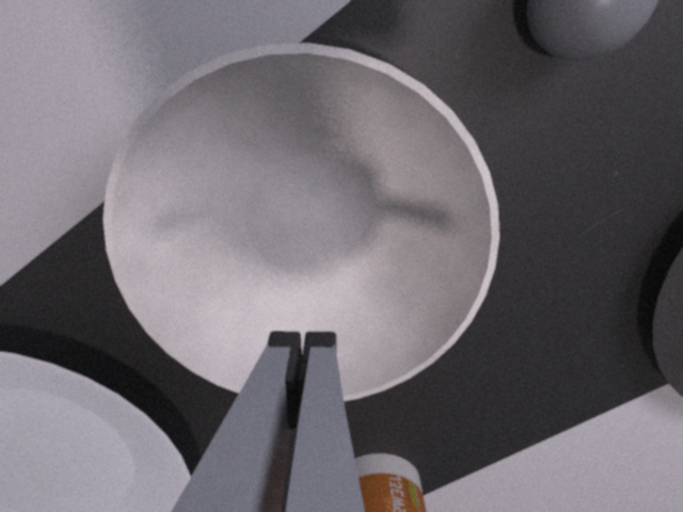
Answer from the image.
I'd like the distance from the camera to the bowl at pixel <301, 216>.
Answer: 0.212 meters.
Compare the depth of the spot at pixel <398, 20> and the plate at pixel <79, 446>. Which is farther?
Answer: The plate at pixel <79, 446>.
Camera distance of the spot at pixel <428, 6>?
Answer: 0.177 meters.
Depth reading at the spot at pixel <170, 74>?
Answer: 0.187 meters.
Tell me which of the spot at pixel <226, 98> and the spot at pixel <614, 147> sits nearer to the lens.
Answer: The spot at pixel <226, 98>.
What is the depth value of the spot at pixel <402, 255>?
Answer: 0.215 meters.
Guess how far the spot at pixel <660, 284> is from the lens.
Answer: 0.237 meters.
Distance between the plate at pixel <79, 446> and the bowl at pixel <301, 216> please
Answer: 0.218 meters.
